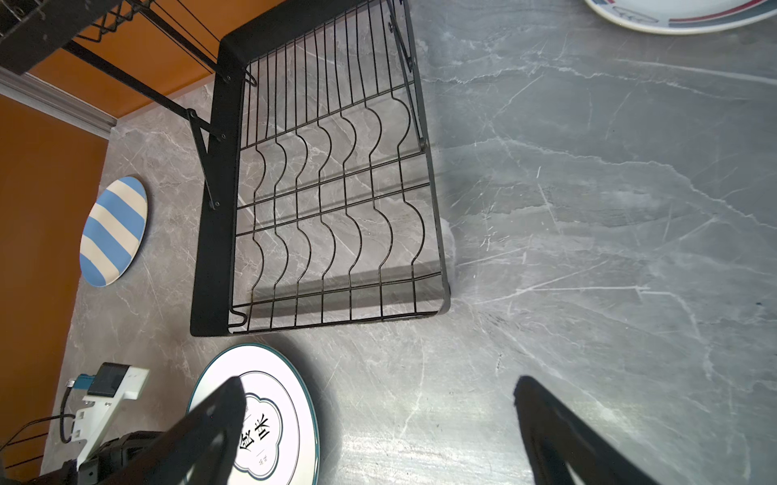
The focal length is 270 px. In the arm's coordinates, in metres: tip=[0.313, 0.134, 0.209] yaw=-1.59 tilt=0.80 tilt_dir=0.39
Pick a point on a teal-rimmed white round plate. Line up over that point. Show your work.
Teal-rimmed white round plate: pixel (276, 458)
Going straight down, the gripper lands at: (455, 340)
Error right in the image ≈ -0.212 m
Error up in the image ≈ -0.131 m
Image right, in the arm's axes = (cos(yaw), sin(yaw)) = (cos(-1.59), sin(-1.59)) = (-0.019, -1.000)
Image up, in the arm's axes = (-sin(yaw), cos(yaw)) = (1.000, -0.019)
Move = error right × image right + error up × image up = -0.212 × (-0.019, -1.000) + (-0.131) × (1.000, -0.019) = (-0.127, 0.214) m
Target = tip + move = (0.313, 0.134) + (-0.127, 0.214) = (0.186, 0.348) m
Distance to move = √((-0.127)² + 0.214²) = 0.249 m
Lined up before the move (within 0.02 m)? 0.249 ≥ 0.02, so no
